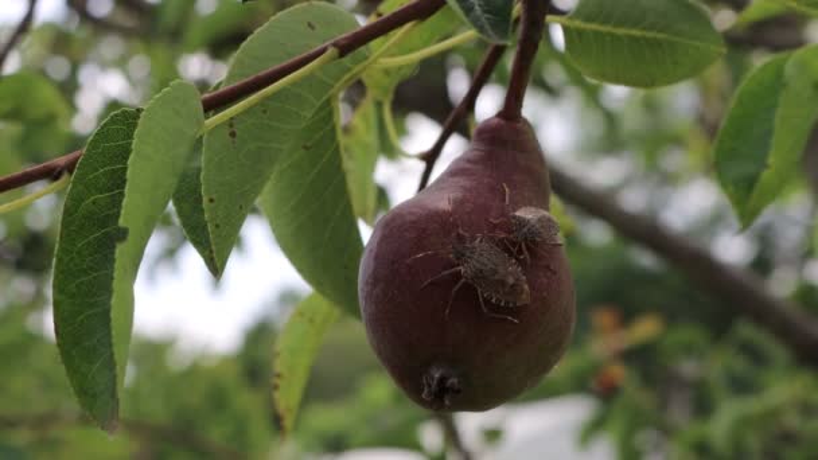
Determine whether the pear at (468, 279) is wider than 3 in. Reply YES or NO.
NO.
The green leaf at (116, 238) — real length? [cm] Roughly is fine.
It comes to about 6 cm.
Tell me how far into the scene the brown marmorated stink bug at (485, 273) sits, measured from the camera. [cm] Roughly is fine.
Maybe 26 cm.
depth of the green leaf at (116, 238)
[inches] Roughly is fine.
About 10 in from the camera.
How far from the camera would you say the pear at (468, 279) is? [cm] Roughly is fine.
Roughly 27 cm from the viewpoint.
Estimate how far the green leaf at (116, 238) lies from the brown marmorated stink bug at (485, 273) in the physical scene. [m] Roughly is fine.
roughly 0.06 m
